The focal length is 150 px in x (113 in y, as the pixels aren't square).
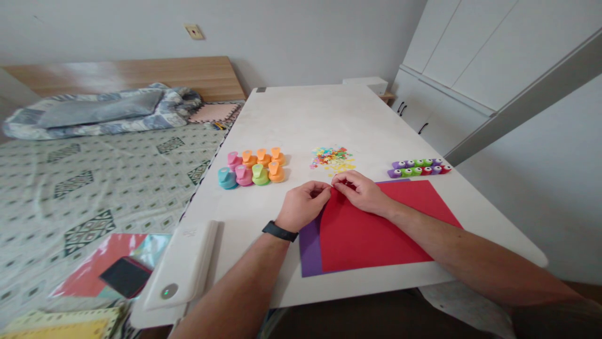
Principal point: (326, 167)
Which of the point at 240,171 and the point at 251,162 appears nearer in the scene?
the point at 240,171

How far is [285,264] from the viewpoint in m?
0.27

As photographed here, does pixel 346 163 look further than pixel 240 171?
Yes

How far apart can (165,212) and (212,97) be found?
144.8 centimetres

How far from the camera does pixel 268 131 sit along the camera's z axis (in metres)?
0.56

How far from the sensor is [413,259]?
26.6cm

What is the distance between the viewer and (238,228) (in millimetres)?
316

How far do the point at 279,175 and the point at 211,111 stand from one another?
1.31 meters

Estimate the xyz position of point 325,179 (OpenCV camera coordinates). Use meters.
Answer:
(-0.003, 0.045, 0.403)

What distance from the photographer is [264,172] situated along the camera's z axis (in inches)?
15.03

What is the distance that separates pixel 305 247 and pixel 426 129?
132.8 centimetres

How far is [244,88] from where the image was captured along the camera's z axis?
125.3 centimetres

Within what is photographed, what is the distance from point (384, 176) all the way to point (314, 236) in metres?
0.26

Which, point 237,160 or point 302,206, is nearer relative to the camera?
point 302,206

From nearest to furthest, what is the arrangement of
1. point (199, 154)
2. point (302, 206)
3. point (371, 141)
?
point (302, 206)
point (371, 141)
point (199, 154)

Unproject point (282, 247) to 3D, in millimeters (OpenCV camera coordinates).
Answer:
(-69, 168, 231)

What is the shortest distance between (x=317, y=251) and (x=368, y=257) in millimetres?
94

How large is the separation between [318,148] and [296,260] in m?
0.38

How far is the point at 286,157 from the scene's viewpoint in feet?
1.52

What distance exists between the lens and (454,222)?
31.9cm

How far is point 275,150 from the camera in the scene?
0.42m

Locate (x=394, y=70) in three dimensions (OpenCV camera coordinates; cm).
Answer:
(62.0, -116.7, 133.6)

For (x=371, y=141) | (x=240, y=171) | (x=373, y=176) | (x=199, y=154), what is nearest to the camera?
(x=240, y=171)
